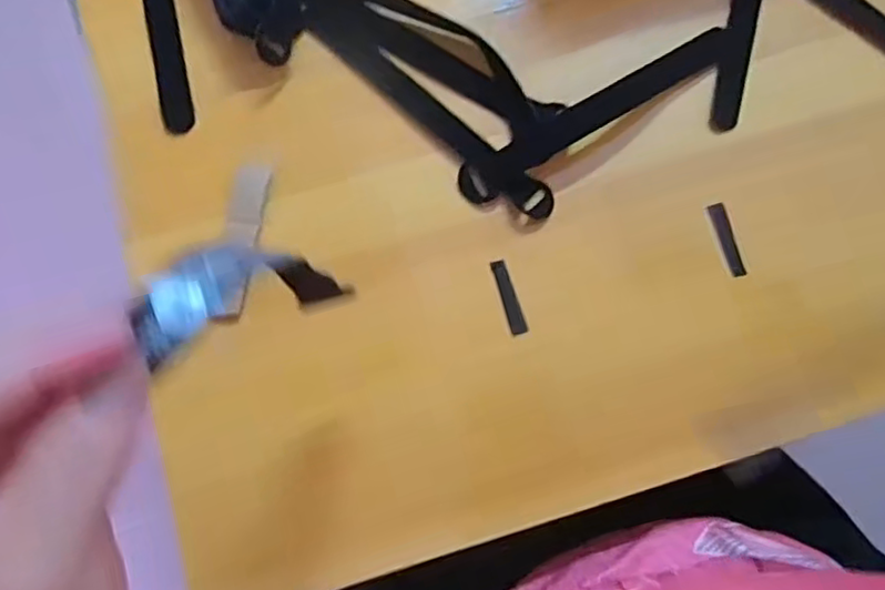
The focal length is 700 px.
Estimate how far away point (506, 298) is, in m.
0.404
